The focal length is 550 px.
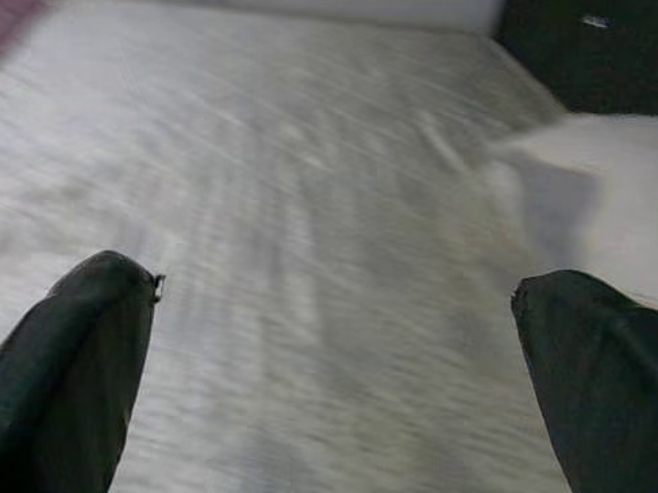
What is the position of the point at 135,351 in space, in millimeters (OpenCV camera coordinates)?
(-32, 18, 90)

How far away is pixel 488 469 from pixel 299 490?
164 millimetres

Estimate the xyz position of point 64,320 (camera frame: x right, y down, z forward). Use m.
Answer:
(-0.034, 0.009, 0.068)

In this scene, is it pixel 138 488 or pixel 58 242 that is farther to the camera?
pixel 58 242

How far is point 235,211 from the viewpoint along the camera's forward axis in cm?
70.8

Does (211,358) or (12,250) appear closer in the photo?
(211,358)

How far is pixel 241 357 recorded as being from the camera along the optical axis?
1.703 ft

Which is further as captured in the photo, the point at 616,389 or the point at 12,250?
the point at 12,250

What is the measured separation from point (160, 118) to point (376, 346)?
546mm

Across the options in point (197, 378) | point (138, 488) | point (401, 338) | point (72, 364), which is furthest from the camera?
point (401, 338)

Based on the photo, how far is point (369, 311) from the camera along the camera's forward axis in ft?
1.982

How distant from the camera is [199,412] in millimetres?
464

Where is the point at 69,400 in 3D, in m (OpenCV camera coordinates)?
(-0.031, 0.018, 0.063)

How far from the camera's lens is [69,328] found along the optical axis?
6.7 cm

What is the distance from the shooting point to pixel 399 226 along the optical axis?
2.453 feet

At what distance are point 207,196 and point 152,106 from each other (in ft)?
0.930

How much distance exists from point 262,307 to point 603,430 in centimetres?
51.2

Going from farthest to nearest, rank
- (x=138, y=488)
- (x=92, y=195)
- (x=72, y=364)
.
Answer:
1. (x=92, y=195)
2. (x=138, y=488)
3. (x=72, y=364)

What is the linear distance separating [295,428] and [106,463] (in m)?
0.409

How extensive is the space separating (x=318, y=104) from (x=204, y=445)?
72.0 cm

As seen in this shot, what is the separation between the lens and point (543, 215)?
2.297 feet

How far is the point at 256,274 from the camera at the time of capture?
61.8 centimetres

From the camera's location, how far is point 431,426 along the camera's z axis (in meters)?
0.496
